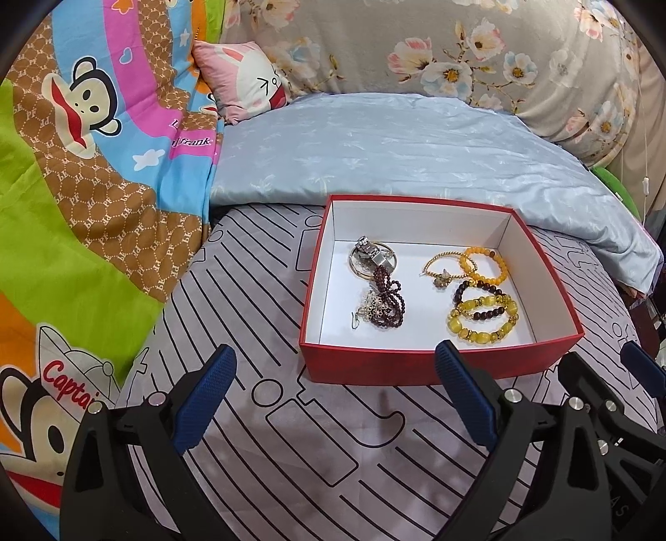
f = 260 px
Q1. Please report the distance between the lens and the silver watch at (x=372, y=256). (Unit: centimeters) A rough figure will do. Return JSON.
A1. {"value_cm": 28}

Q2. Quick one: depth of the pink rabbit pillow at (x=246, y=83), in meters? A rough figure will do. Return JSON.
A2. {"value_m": 0.64}

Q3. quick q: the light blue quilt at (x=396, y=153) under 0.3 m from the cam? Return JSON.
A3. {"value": false}

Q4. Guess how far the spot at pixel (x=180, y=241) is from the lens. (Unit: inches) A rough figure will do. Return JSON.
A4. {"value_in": 13}

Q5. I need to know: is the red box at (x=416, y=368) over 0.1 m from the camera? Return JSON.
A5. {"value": true}

